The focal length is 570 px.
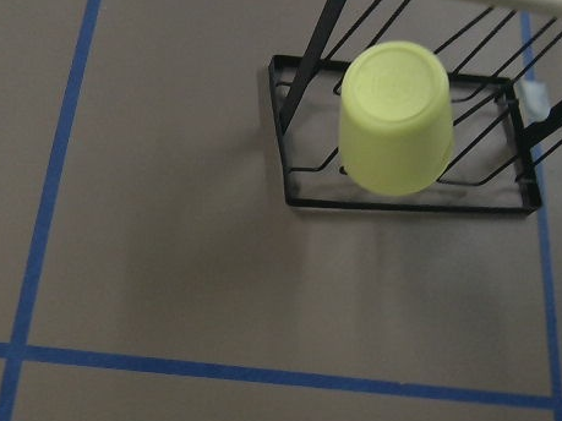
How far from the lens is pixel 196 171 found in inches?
17.30

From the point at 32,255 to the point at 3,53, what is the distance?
162 millimetres

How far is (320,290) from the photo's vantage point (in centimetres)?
42.9

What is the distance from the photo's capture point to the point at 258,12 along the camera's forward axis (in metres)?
0.506

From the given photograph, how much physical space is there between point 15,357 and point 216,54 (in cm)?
27.9

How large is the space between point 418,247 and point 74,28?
0.325 meters

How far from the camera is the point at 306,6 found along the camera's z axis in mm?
520

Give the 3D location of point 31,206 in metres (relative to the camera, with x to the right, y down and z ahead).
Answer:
(-0.176, -0.003, 0.402)

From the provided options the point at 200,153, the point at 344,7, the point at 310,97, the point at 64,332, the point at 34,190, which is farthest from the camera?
the point at 344,7

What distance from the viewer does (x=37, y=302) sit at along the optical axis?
0.380 metres

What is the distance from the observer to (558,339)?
46.2 centimetres

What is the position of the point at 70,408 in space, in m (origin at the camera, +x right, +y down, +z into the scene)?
(-0.136, 0.128, 0.361)

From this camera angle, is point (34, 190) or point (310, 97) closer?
point (34, 190)

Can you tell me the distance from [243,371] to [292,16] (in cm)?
31.0

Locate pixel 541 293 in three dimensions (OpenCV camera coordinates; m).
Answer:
(0.219, 0.070, 0.474)

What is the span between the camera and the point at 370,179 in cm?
36.8

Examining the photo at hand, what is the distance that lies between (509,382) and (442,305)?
79 mm

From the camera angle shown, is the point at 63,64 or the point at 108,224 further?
the point at 63,64

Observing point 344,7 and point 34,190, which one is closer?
point 34,190

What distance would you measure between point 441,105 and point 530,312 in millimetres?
243

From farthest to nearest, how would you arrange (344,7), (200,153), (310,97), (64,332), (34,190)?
(344,7) > (310,97) > (200,153) > (34,190) > (64,332)

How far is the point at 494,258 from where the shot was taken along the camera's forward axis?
1.557ft

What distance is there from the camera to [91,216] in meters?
0.409
